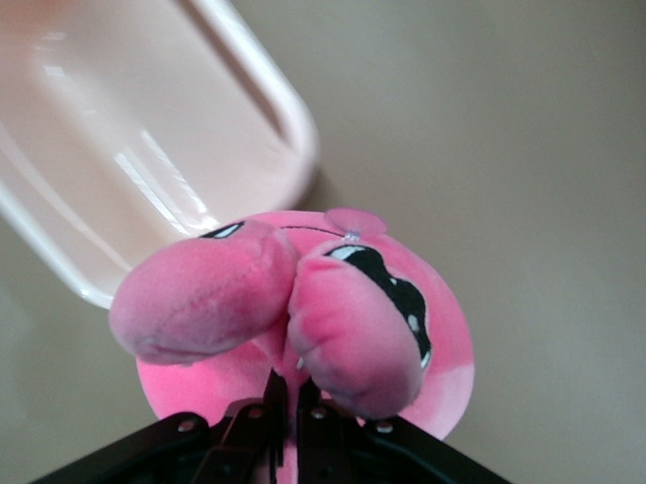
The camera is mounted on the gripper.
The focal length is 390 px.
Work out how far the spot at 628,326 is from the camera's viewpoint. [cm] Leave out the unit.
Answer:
42.0
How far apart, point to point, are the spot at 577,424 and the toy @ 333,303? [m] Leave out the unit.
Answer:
0.477
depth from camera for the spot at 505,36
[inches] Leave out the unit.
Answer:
14.9
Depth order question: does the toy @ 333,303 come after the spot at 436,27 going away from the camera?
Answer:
no
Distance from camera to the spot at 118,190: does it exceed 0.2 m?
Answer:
yes
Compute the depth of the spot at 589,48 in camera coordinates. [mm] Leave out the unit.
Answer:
373
